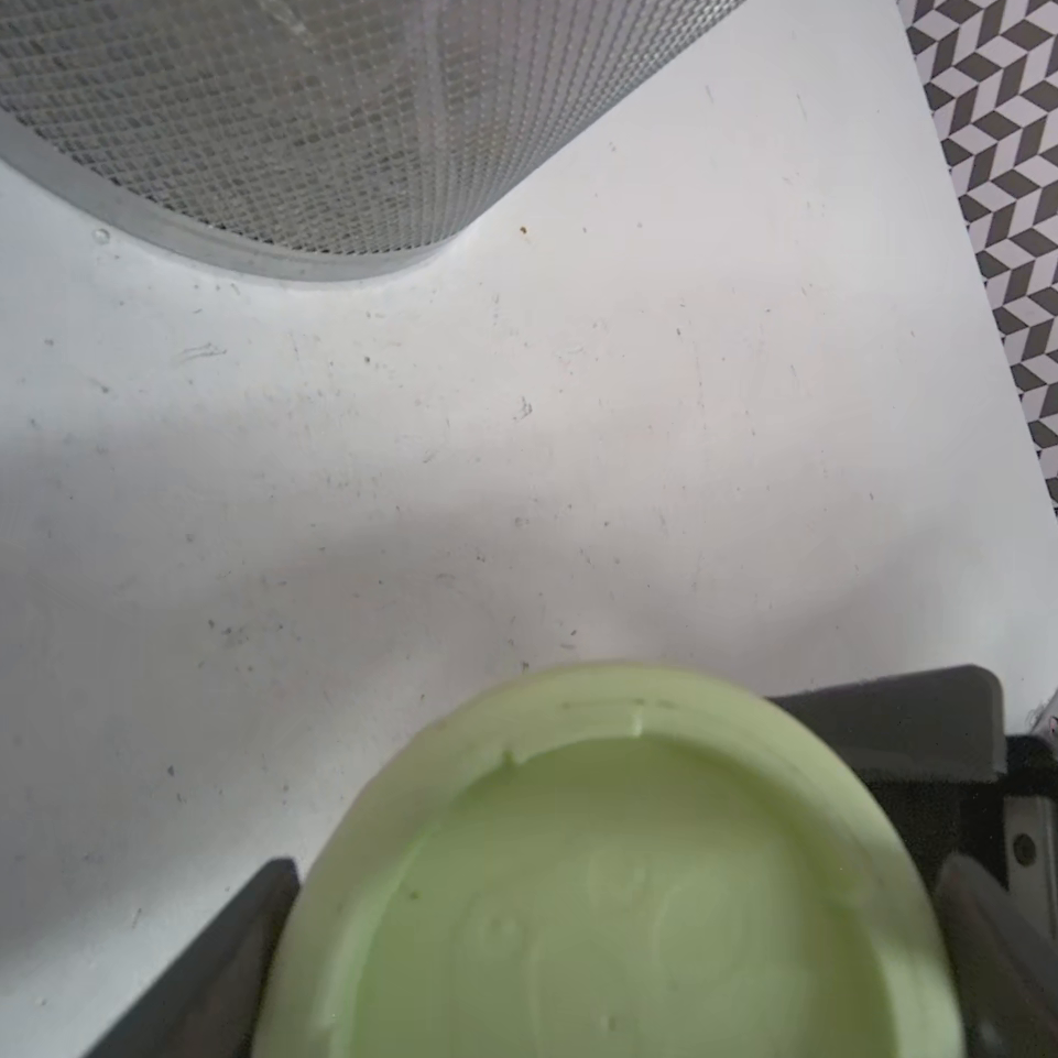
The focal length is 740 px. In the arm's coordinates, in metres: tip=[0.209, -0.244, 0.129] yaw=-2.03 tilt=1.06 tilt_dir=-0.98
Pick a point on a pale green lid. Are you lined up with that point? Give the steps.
Pale green lid: pixel (625, 953)
Going straight down, the gripper lands at: (576, 882)
Offset right in the image ≈ -0.003 m
Offset up in the image ≈ -0.006 m
Image right, in the arm's axes = (cos(yaw), sin(yaw)) = (cos(-2.03), sin(-2.03)) = (-0.443, -0.896)
Image up, in the arm's axes = (-sin(yaw), cos(yaw)) = (0.896, -0.443)
Move = offset right * image right + offset up * image up = -0.003 * (-0.443, -0.896) + (-0.006) * (0.896, -0.443) = (-0.004, 0.005) m
Target = tip + move = (0.209, -0.244) + (-0.004, 0.005) = (0.205, -0.239) m
Length of the move = sqrt((-0.004)^2 + 0.005^2) = 0.006 m
Lined up (within 0.02 m)? 0.006 < 0.02, so yes
